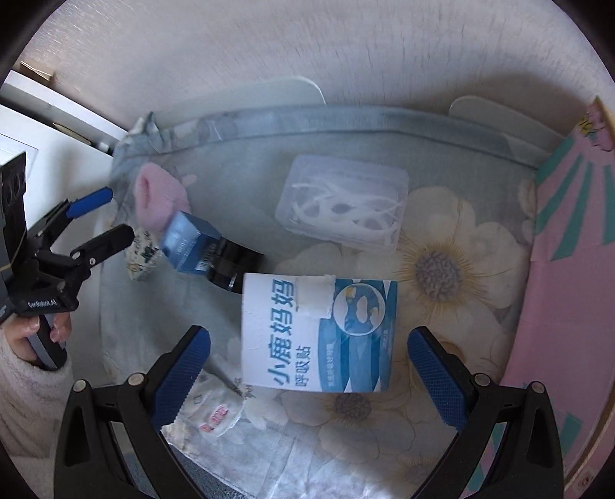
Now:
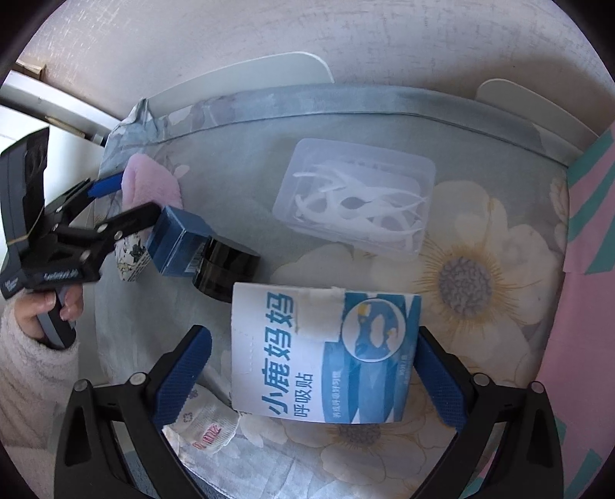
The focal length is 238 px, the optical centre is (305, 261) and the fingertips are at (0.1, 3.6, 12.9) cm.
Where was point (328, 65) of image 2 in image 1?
[319, 88]
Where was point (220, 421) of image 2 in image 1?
[228, 402]
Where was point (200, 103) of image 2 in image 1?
[205, 119]
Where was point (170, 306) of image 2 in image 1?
[180, 302]
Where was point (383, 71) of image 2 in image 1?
[368, 93]
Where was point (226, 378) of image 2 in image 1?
[232, 363]
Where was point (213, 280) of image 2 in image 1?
[224, 274]
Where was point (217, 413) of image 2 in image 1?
[225, 395]
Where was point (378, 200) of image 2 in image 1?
[362, 206]
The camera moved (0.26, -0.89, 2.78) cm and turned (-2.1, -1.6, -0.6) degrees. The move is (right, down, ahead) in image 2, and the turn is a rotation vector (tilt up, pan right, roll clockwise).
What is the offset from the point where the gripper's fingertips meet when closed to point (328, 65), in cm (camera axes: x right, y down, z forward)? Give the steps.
In image 1: (319, 88)
Lens distortion: too large to triangulate
Depth: about 13.9 cm
Right of the camera: about 1.8 cm
Down from the camera: about -15.4 cm
From the fingertips = (right, down, depth) - fingertips = (1.8, -15.4, 13.9) - (0.1, 3.6, 12.9) = (1.7, -19.0, 1.0) cm
Between the fingers? no
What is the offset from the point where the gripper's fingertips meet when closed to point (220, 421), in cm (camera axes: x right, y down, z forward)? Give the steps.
In image 1: (228, 402)
Lens distortion: too large to triangulate
Depth: about 14.3 cm
Right of the camera: about -6.5 cm
Down from the camera: about 12.3 cm
From the fingertips = (right, down, depth) - fingertips = (-6.5, 12.3, 14.3) - (0.1, 3.6, 12.9) = (-6.6, 8.7, 1.4) cm
Between the fingers? no
